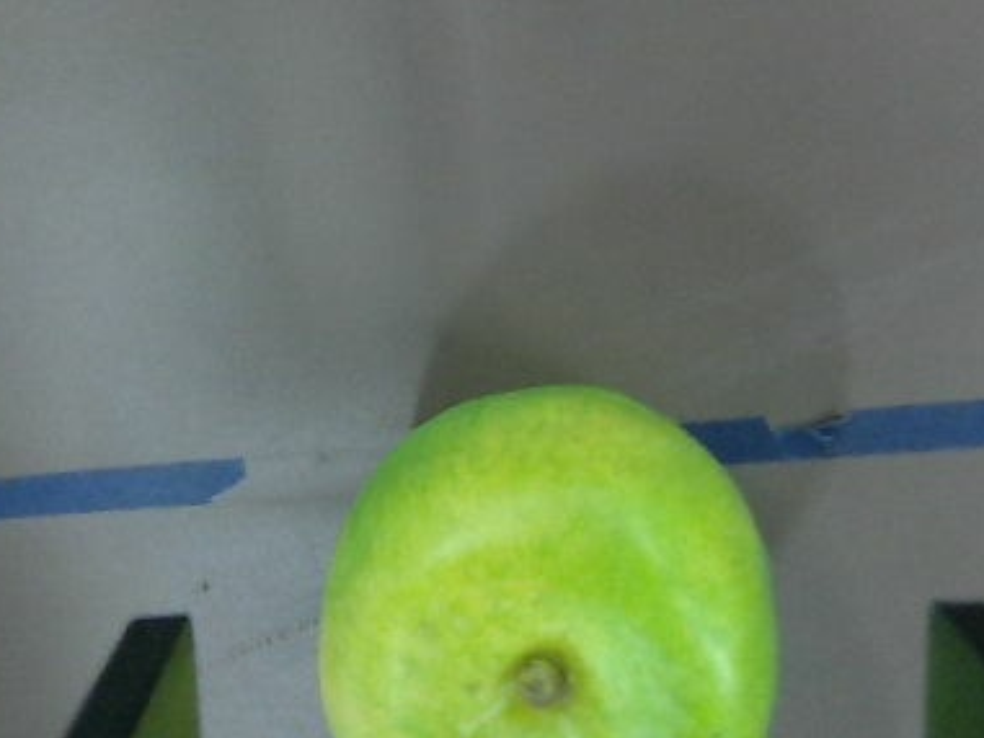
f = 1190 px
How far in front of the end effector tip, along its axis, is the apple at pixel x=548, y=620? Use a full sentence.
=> The gripper's remaining advance to be level with the apple at pixel x=548, y=620 is 2.9 centimetres.
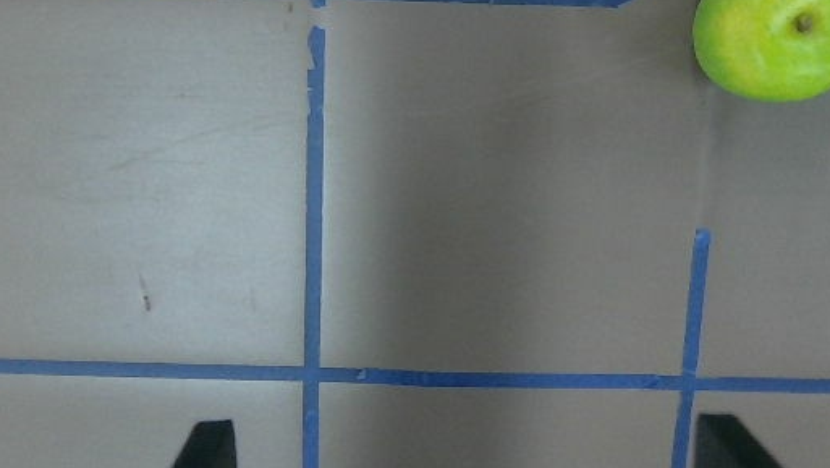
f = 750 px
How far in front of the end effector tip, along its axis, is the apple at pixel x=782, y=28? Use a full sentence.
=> The gripper's remaining advance to be level with the apple at pixel x=782, y=28 is 23.4 centimetres.
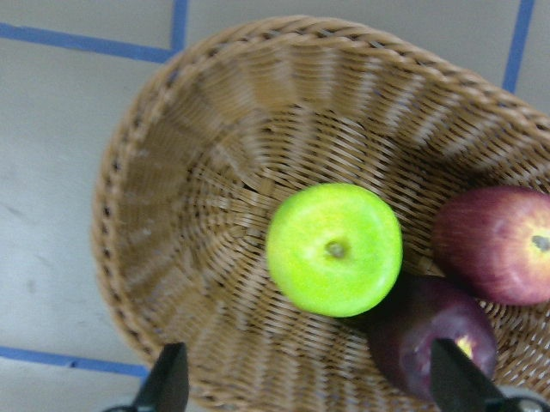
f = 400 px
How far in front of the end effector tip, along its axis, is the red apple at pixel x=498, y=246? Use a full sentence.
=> The gripper's remaining advance to be level with the red apple at pixel x=498, y=246 is 6.2 centimetres.
